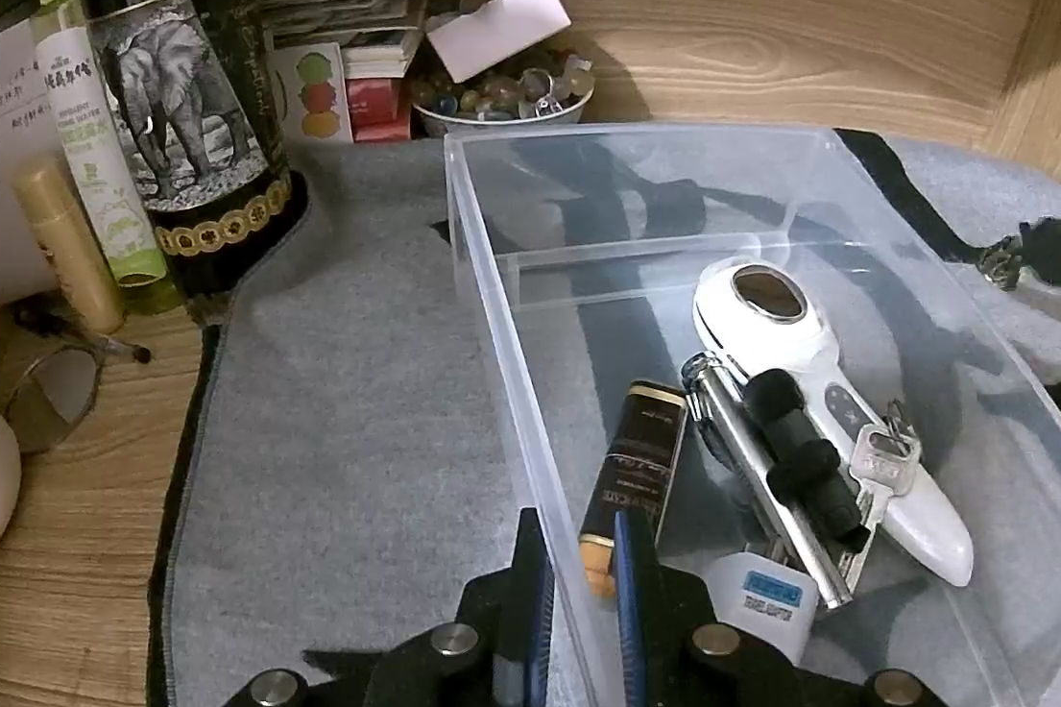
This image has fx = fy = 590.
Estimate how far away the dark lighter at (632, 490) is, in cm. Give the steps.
Real size ≈ 2.3 cm
Endpoints: (597, 479), (667, 502)
Apparent size = √((667 - 597)² + (502 - 479)²) = 74 px
Distance = focal length · real size / apparent size = 590 · 2.3 / 74 = 18.3 cm
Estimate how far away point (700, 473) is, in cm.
20.2
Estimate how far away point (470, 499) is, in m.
0.189
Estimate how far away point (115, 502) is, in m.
0.180
